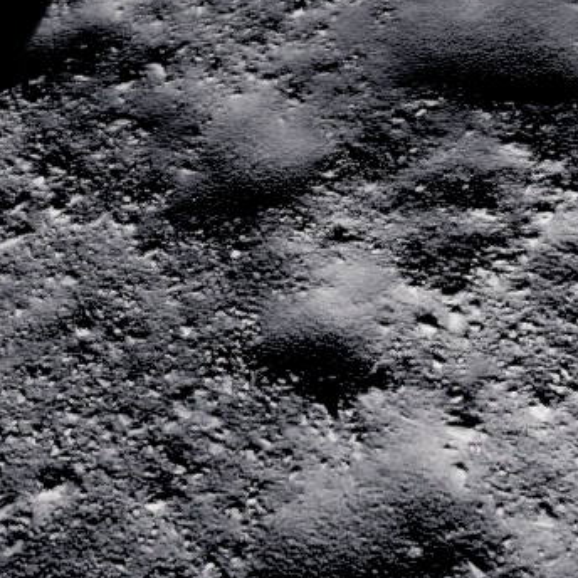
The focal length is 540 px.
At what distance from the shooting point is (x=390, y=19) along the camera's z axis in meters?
3.43

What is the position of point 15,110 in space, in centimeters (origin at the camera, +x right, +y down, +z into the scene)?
(-195, -131, 416)

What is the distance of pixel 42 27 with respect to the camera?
448 centimetres

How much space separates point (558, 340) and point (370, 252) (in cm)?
107

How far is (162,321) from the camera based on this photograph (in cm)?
321

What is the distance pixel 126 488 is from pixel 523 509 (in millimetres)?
1939

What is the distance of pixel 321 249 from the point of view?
305 centimetres

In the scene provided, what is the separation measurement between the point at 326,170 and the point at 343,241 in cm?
48

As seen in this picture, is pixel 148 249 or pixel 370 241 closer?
pixel 370 241

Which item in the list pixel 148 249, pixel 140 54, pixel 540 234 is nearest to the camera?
pixel 540 234

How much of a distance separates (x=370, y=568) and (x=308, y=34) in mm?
3234

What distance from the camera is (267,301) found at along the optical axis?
3.06 metres

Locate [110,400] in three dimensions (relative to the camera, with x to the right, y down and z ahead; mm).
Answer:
(-945, 596, 3124)

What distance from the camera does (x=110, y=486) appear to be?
9.69 ft

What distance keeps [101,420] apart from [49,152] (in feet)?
6.38

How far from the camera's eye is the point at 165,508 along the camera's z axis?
283 centimetres

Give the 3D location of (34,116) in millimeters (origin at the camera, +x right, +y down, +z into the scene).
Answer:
(-1787, -1247, 4082)

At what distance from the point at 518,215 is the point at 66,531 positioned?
2799mm

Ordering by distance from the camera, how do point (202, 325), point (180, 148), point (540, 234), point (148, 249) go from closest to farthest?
point (540, 234), point (202, 325), point (148, 249), point (180, 148)

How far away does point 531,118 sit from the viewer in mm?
2806

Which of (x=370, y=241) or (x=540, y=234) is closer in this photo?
(x=540, y=234)

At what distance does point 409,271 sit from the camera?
282cm

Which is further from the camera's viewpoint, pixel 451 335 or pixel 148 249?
pixel 148 249
